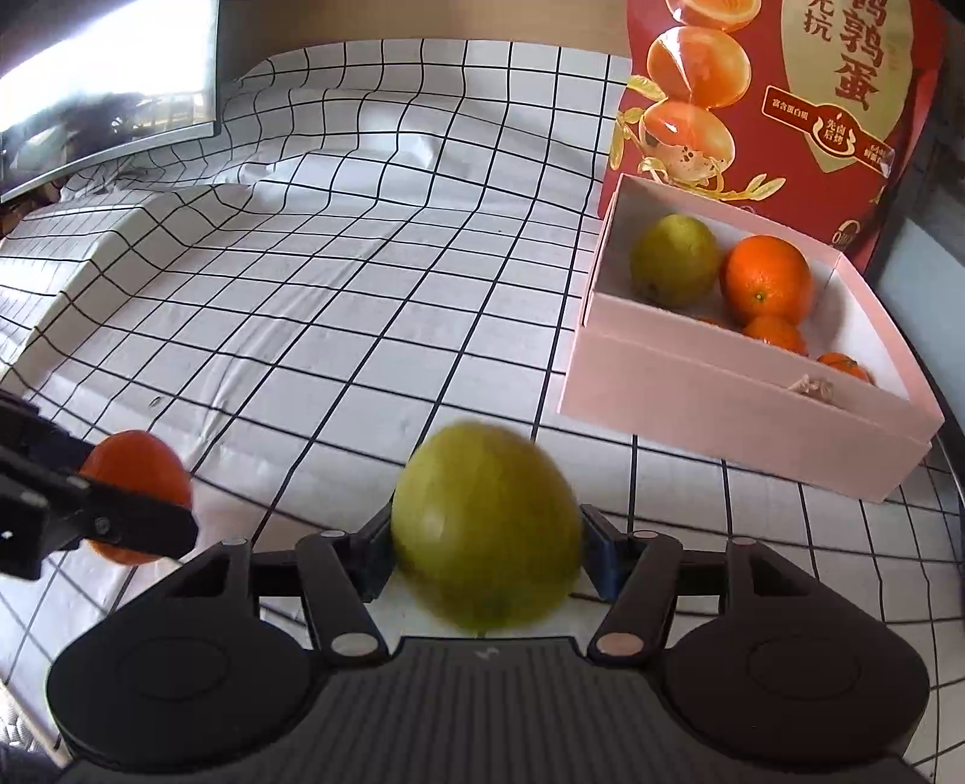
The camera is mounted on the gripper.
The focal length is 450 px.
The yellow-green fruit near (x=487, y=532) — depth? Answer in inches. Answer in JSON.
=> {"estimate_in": 3.8}
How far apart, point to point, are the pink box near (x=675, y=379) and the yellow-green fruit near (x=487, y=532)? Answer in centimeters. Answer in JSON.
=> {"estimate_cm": 11.7}
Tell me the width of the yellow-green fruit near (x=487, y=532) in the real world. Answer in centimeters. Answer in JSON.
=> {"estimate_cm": 4.6}
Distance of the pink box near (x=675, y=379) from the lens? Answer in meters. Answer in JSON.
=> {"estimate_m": 0.175}
